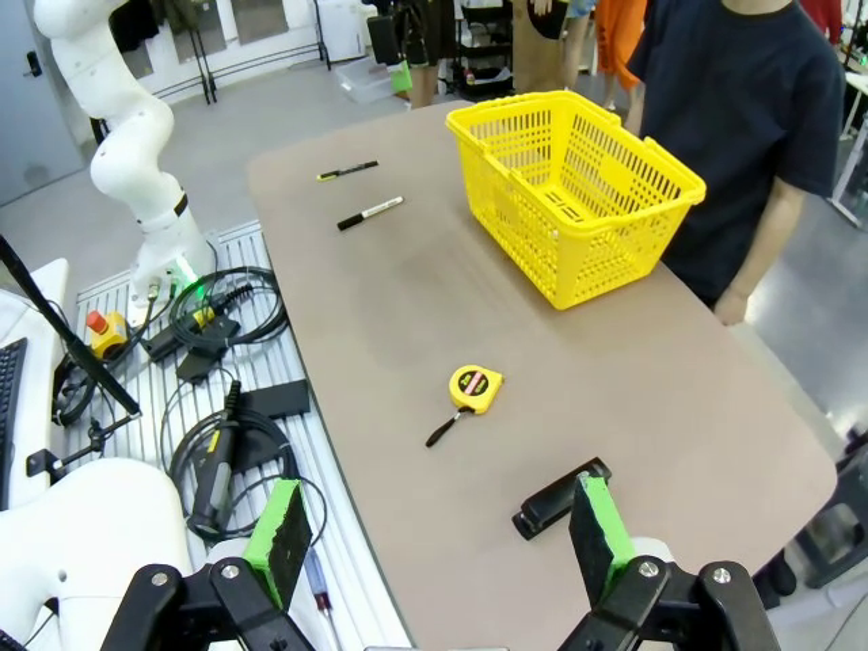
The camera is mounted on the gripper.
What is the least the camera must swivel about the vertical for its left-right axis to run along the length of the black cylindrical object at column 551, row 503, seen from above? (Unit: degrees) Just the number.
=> 34
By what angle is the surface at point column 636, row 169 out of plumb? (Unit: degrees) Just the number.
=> 9
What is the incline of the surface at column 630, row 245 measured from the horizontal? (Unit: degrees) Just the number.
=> 81
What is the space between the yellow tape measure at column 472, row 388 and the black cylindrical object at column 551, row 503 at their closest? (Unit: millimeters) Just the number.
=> 128
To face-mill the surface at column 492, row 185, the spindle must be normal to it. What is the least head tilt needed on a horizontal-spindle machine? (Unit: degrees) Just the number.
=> 11
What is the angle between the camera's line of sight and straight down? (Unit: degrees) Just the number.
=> 40
